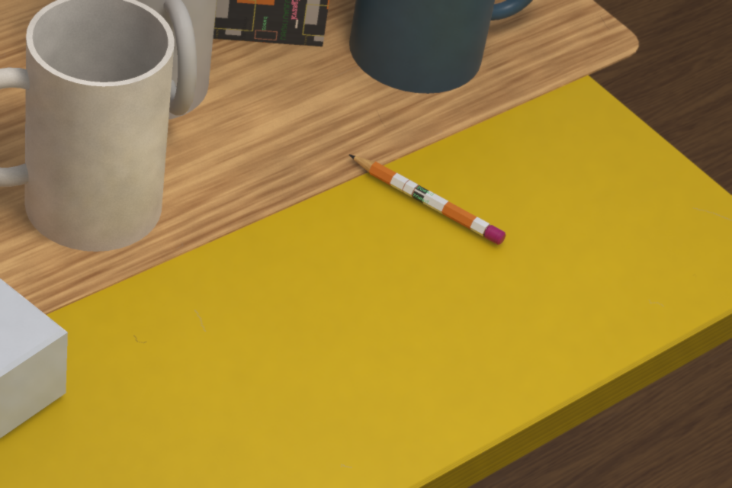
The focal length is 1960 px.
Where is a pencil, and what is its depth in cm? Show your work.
Position in the image: (432, 200)
Opposite edges: (348, 155), (503, 239)
Size in pixels = sqrt((503 - 348)^2 + (239 - 155)^2) = 176 px
Real size: about 10.2 cm
Depth = focal length * real size / size in pixels = 1960 * 10.2 / 176 = 113.6 cm
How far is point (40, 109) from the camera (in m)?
0.96
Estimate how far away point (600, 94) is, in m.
1.17
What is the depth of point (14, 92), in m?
1.10
